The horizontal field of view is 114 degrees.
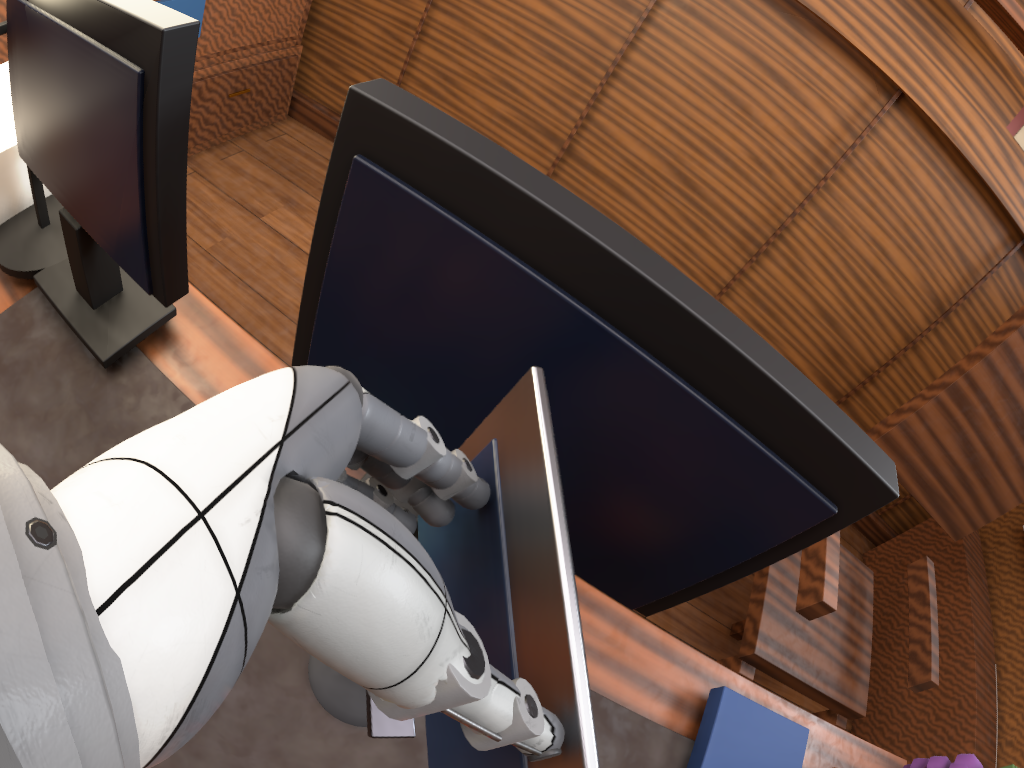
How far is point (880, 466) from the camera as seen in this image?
24.5 cm

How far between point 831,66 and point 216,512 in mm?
1980

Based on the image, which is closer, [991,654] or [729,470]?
[729,470]

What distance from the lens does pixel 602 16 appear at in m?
1.52

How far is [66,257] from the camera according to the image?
49.6 cm

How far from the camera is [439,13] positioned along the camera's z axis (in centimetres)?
172.9

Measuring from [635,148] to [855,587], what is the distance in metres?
1.68

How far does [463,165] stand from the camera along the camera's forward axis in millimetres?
242

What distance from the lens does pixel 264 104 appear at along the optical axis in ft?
6.52

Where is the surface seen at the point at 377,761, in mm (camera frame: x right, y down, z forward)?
(-128, 358, 387)

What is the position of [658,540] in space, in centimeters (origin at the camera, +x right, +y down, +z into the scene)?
(10.3, 11.0, 34.3)

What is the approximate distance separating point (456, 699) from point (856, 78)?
1.99 m

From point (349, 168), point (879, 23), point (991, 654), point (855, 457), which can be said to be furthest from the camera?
point (991, 654)

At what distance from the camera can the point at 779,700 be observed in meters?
0.61

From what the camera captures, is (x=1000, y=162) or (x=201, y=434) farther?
(x=1000, y=162)

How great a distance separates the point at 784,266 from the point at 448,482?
200.7cm

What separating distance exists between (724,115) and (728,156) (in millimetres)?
156

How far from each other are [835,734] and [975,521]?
0.77 meters

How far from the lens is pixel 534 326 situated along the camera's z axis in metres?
0.28

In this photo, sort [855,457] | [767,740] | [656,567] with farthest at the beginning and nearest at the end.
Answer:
[767,740] → [656,567] → [855,457]

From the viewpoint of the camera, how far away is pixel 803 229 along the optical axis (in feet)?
5.50

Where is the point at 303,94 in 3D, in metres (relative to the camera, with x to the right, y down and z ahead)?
(-1.074, -1.492, 2.220)
